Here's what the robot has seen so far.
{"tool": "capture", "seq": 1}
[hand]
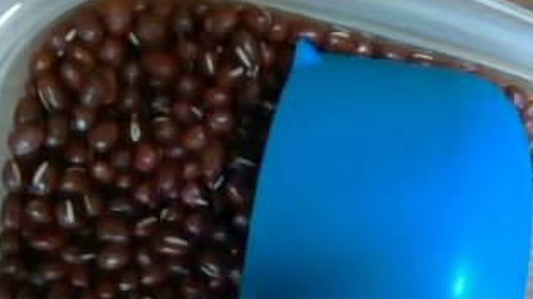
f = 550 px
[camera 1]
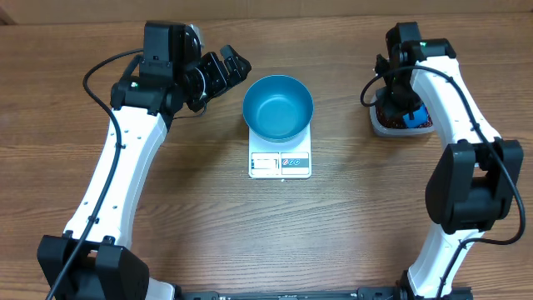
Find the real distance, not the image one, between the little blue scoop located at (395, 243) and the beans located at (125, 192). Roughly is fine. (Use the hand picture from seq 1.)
Approx. 6 centimetres
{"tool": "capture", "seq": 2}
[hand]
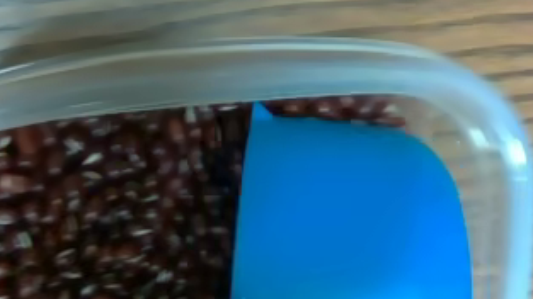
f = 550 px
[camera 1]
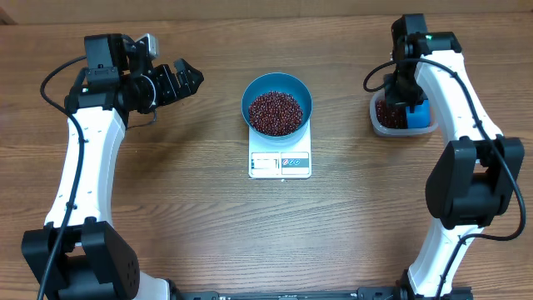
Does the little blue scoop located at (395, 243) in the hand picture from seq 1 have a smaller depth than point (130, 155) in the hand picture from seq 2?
Yep
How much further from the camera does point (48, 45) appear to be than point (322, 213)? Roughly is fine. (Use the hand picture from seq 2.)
Approx. 6 centimetres
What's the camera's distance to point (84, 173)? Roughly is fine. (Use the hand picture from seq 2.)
Approx. 14 centimetres
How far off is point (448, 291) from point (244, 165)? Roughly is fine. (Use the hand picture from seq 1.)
Approx. 5 centimetres
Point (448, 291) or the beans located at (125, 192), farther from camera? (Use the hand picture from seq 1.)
The beans located at (125, 192)
